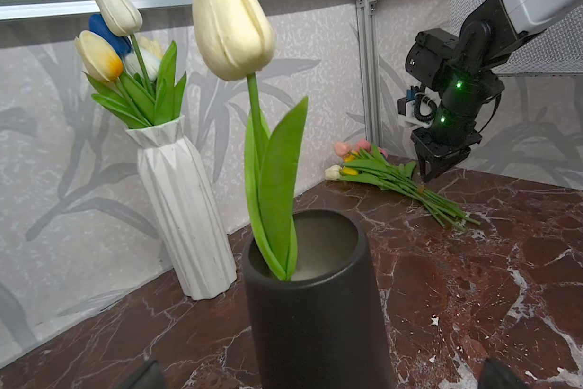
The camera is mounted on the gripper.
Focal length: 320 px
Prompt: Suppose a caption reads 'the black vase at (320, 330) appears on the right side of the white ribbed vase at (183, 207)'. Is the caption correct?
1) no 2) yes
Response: 2)

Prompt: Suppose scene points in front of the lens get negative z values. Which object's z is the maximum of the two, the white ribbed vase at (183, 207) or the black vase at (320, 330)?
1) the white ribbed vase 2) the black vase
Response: 2)

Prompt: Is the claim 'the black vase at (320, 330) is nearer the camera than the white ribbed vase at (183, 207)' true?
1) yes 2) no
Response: 1)

